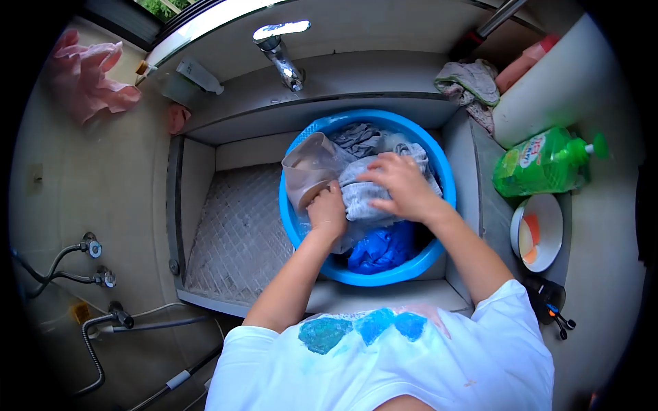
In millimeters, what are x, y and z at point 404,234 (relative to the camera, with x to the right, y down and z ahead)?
(149, 45, 415)

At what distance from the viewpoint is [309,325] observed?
0.260 m

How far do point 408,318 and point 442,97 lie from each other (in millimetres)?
414

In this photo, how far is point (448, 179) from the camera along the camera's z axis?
1.263 feet

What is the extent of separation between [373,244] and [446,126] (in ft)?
1.292

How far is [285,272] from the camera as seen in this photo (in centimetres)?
33.8

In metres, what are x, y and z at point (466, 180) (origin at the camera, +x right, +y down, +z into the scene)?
(0.307, -0.074, 0.409)

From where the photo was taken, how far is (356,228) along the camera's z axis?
0.443m

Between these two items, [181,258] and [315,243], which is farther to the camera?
[181,258]

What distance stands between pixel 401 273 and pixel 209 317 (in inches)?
25.38

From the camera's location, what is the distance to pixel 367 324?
0.256 m

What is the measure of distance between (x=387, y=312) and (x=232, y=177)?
575mm

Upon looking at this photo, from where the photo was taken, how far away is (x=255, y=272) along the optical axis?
0.461m

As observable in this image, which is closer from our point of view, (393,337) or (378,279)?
(393,337)

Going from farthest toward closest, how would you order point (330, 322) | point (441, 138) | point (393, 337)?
point (441, 138), point (330, 322), point (393, 337)

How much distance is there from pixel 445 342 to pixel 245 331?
26.1 cm

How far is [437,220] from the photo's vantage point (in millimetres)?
291

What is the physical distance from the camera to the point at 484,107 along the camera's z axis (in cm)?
31.0

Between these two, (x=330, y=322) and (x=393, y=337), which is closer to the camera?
(x=393, y=337)

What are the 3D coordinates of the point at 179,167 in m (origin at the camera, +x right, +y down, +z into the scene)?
(-0.429, -0.128, 0.473)

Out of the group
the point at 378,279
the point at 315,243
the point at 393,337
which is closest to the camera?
the point at 393,337

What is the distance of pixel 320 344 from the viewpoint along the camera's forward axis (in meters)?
0.215

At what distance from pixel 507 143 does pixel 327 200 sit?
0.405m
